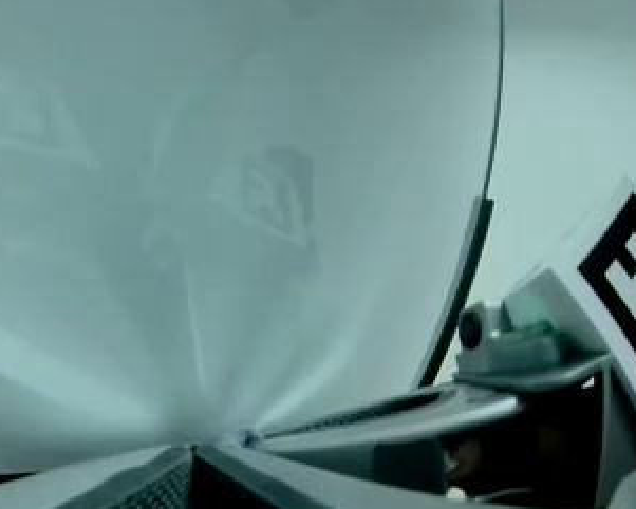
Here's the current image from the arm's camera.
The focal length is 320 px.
Q: Depth estimate for point column 368, row 436, please. (Unit: centimeters) Return JSON.
A: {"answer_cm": 9.8}
Q: Report the point-to-point distance between point column 330, row 450 and point column 470, row 381. (Unit: centimeters) Return JSON.
A: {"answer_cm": 8.7}
Q: How far away from the viewer does point column 339, row 488 sit? (Unit: centimeters) Return JSON.
A: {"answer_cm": 7.2}
